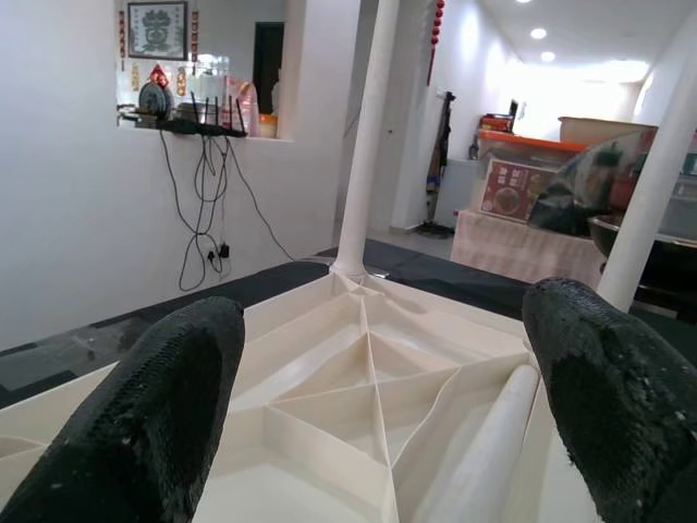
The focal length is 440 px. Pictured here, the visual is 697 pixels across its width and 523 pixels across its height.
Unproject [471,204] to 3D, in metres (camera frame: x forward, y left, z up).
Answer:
(1.458, -0.415, 0.175)

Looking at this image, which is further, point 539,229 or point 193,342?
point 539,229

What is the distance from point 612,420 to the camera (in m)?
0.068

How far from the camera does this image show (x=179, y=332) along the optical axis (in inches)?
2.98

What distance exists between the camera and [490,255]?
4.577 feet

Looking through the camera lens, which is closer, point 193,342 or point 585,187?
point 193,342

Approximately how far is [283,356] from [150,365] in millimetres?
305

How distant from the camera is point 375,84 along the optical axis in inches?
18.27

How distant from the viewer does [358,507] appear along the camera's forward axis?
223 millimetres

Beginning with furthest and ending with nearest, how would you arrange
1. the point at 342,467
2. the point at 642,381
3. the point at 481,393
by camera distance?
the point at 481,393, the point at 342,467, the point at 642,381

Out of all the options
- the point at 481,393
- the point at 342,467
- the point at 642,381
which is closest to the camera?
the point at 642,381

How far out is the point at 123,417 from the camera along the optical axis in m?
0.063

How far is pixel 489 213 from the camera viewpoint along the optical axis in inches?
55.07

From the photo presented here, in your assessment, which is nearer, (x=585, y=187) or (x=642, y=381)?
(x=642, y=381)

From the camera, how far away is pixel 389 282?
0.549 metres

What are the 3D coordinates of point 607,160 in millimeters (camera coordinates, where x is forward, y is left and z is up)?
(1253, -751, 277)

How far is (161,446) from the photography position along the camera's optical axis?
0.066m

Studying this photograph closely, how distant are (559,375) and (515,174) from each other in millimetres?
1375

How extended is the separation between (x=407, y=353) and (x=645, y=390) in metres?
0.332

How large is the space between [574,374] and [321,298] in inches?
16.86

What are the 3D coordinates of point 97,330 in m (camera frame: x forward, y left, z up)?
(0.422, 0.240, -0.071)

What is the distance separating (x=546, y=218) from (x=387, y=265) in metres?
0.769
